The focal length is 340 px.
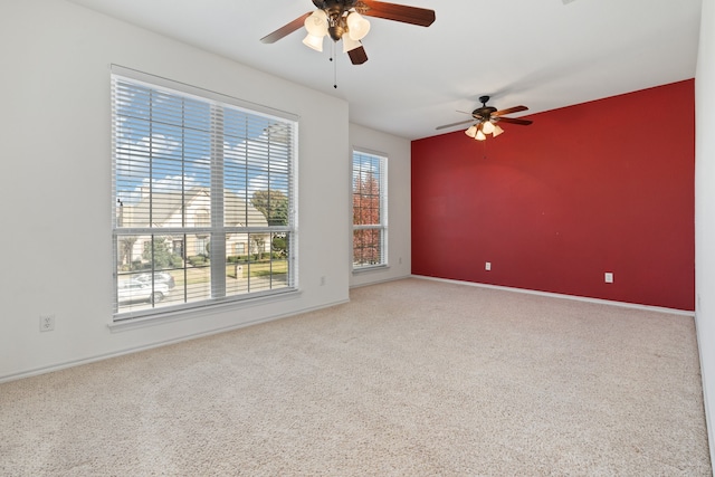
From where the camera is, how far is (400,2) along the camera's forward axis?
98.7 inches

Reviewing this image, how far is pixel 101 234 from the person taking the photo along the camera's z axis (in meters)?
2.67

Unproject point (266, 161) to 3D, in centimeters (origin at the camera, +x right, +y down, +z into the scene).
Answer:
(-99, -84, 374)

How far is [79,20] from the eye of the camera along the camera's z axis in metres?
2.56

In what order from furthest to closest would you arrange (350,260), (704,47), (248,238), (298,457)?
(350,260) > (248,238) > (704,47) > (298,457)

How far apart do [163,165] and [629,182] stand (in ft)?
17.1

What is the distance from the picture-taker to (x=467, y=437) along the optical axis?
5.58ft

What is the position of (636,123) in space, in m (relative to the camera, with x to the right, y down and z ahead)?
(3.38, -1.39, 4.14)

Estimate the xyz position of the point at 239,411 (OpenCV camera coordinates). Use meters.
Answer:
(-0.67, 0.98, 1.94)

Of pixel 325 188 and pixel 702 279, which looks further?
pixel 325 188

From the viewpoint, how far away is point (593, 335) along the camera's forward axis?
10.6ft

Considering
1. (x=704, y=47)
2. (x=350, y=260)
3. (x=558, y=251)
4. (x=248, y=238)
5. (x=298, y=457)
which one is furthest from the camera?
(x=350, y=260)

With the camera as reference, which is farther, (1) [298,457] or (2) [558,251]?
(2) [558,251]

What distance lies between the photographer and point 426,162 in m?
6.39

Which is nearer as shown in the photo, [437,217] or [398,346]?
[398,346]

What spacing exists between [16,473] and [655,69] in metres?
5.70

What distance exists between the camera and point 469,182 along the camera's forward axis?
5750 mm

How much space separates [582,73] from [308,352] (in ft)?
13.0

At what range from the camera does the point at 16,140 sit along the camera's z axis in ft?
7.59

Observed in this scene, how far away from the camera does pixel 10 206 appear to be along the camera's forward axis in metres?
2.30

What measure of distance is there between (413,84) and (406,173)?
270 cm

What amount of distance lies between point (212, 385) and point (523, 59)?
3.89 metres

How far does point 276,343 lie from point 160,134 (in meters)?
2.08
